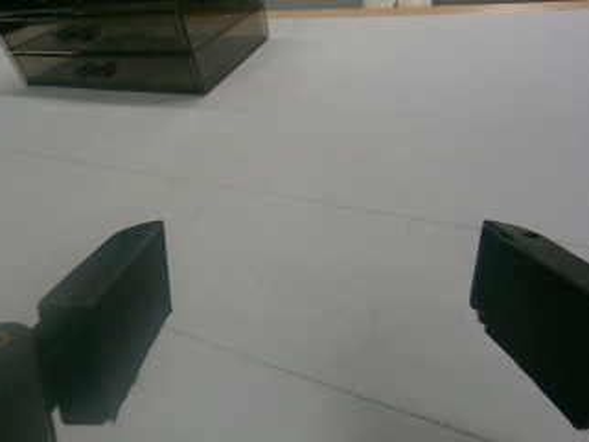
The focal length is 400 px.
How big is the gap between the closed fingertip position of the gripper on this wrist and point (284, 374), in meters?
0.063

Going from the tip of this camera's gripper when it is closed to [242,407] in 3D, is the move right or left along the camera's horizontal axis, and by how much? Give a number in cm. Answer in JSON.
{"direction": "left", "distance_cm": 2.5}

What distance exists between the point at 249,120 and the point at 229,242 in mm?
124

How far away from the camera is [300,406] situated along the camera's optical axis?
139 mm

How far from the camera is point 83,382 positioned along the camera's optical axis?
0.064 meters

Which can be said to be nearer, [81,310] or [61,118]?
[81,310]

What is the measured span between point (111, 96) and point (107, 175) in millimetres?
136

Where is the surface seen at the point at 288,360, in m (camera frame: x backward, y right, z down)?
(-0.153, -0.003, 0.053)

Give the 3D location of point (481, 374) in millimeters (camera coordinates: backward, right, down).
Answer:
(-140, 65, 53)

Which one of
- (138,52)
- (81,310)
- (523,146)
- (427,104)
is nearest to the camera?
(81,310)

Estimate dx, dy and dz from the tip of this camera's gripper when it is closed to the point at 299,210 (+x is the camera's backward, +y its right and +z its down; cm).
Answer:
(-10.1, -0.4, -1.2)

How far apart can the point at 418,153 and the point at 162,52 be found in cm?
22.1

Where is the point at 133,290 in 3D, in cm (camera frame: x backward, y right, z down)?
(-7.6, -3.1, 1.3)

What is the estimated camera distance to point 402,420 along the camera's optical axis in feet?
0.434

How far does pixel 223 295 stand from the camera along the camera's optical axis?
179mm

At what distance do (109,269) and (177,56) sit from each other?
0.289 m

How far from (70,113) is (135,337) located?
1.106 ft

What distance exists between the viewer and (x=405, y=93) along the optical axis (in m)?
0.293

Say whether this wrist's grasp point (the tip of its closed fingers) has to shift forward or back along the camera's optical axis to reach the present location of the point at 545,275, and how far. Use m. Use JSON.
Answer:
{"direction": "back", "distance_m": 0.037}

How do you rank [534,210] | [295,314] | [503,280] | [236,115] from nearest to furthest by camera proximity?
1. [503,280]
2. [295,314]
3. [534,210]
4. [236,115]

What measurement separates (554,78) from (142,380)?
1.035ft

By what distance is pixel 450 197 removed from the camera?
206 millimetres

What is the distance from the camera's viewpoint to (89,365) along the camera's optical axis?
64 millimetres

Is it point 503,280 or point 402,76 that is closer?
point 503,280

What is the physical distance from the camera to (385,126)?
0.264 metres

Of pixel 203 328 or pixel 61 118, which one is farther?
pixel 61 118

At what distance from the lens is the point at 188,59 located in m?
0.314
